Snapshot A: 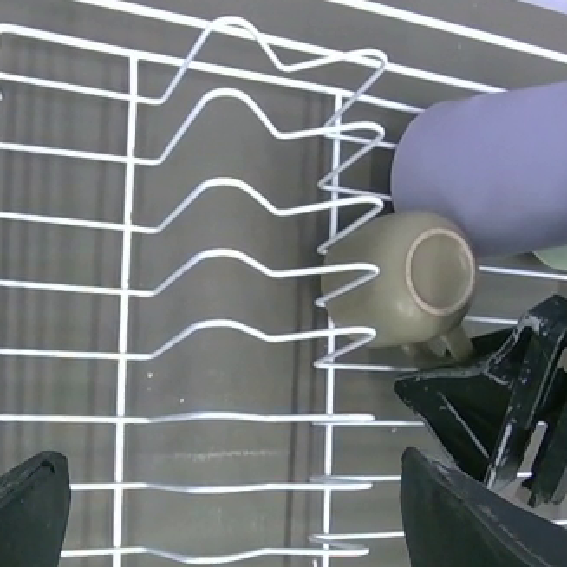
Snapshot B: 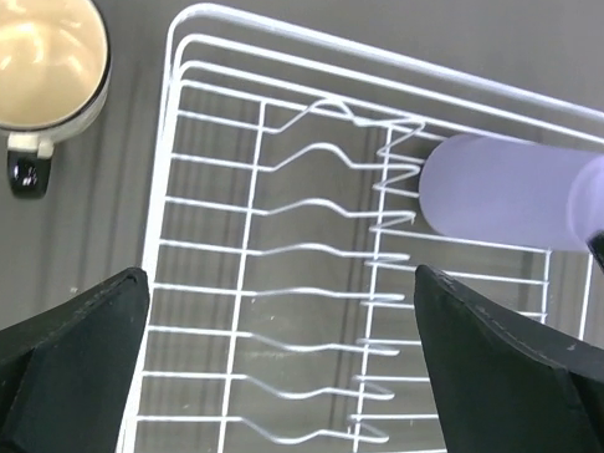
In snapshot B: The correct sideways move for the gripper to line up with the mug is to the left.
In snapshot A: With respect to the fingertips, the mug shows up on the right side of the frame.
